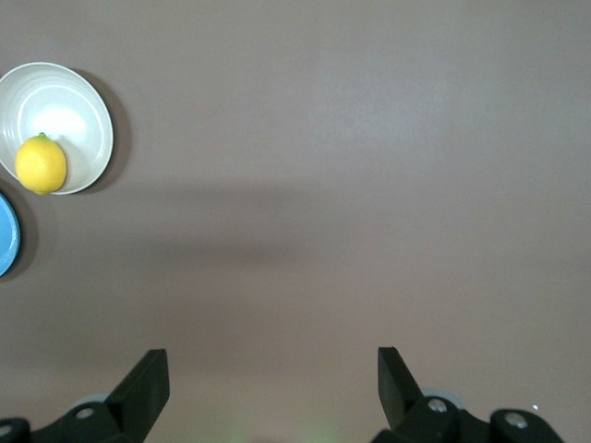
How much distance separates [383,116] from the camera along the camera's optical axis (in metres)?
0.540

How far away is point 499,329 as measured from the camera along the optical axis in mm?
601

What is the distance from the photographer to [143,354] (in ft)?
2.120

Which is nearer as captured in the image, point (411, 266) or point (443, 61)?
point (443, 61)

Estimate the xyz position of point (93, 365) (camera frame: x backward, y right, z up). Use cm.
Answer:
(-65.7, -37.9, -26.5)

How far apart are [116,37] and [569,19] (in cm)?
65.8

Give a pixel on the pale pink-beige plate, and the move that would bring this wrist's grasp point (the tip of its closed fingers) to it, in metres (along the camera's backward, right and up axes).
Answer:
(82, 101), offset (-0.389, -0.325, 0.249)

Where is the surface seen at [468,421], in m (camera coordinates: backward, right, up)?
(-0.103, 0.050, -0.058)

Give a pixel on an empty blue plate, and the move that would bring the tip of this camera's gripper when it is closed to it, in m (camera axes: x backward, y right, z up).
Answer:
(5, 235), offset (-0.438, -0.487, 0.038)

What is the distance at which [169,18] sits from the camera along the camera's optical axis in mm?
527

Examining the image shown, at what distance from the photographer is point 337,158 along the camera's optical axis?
0.557 m

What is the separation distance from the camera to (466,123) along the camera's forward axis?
53.6cm

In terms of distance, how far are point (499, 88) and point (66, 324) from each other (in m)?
0.823

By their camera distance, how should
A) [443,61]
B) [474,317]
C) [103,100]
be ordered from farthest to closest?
1. [474,317]
2. [103,100]
3. [443,61]

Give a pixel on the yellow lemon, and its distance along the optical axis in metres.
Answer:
(42, 162), 0.531 metres

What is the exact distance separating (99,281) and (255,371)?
31.9 cm

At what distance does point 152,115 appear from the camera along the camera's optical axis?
559 millimetres

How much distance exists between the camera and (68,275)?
2.043 ft

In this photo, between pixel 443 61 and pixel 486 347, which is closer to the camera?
pixel 443 61

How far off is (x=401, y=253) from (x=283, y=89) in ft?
1.045
